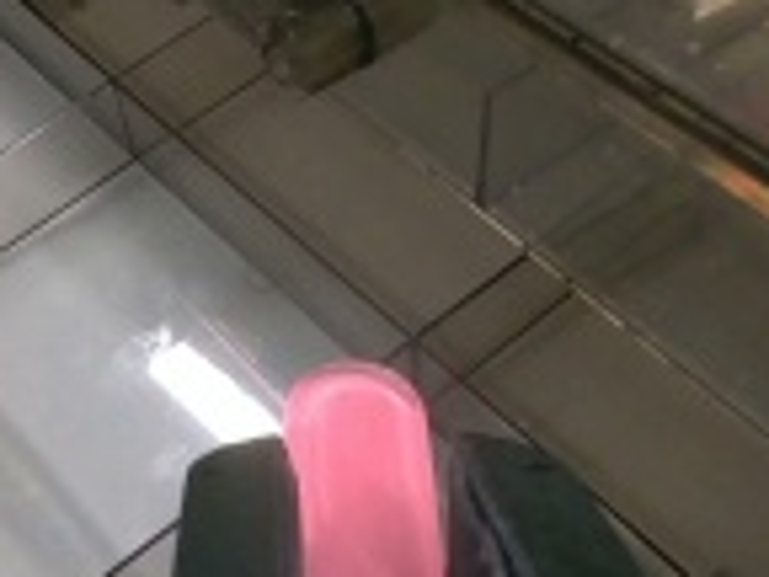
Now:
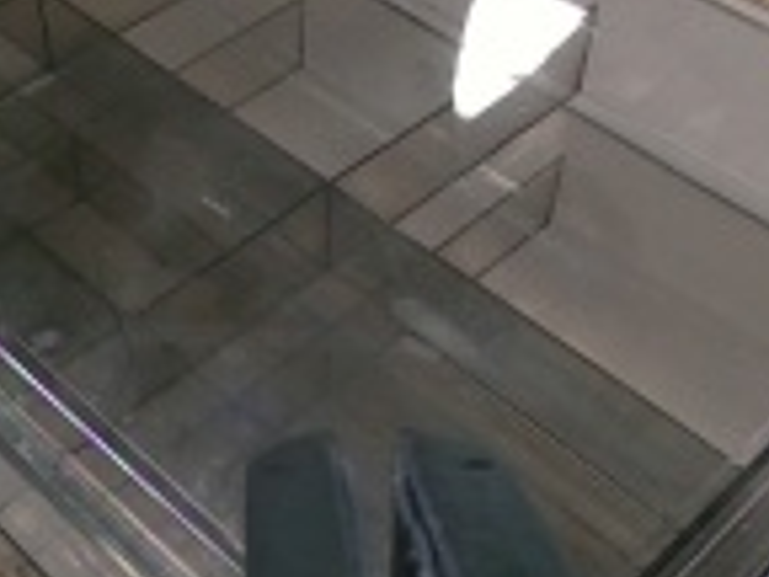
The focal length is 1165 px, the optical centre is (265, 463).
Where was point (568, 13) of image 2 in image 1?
out of view
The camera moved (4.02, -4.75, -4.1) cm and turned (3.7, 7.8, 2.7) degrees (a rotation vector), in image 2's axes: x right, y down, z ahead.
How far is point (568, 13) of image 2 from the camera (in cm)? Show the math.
Same point in image 1: out of view, so can't triangulate
Depth ≈ 19.8 cm
